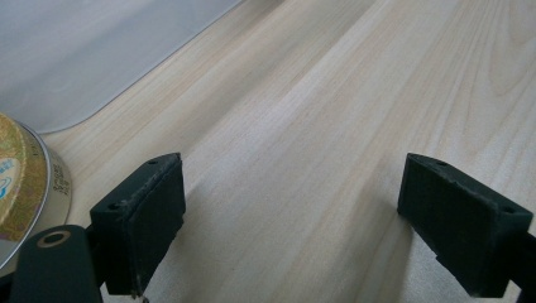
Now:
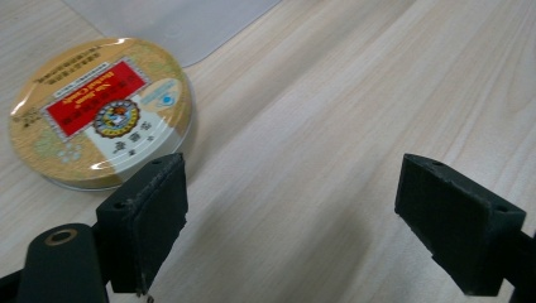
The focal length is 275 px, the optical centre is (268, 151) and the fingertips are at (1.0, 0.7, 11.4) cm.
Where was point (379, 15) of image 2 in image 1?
[316, 39]
